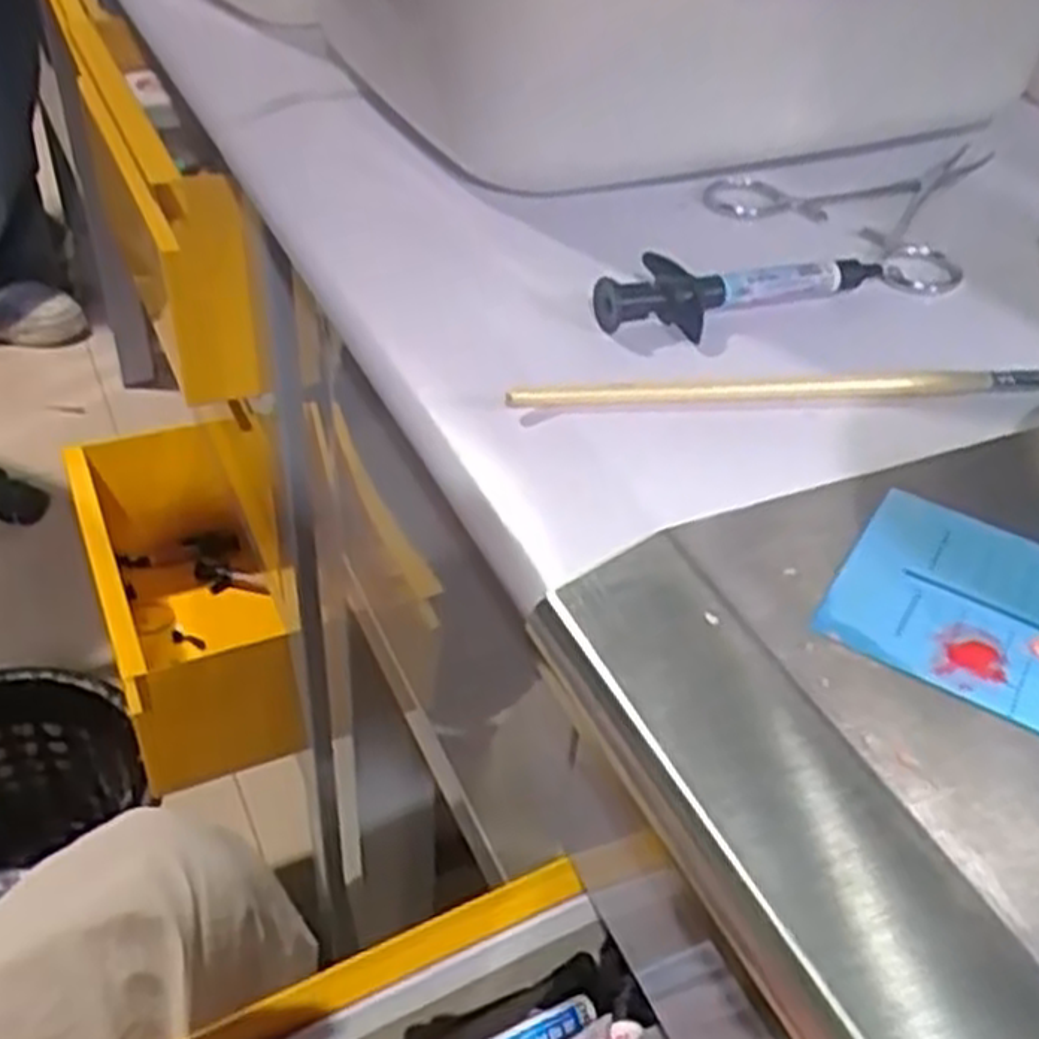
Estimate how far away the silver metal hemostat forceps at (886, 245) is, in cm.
39.8
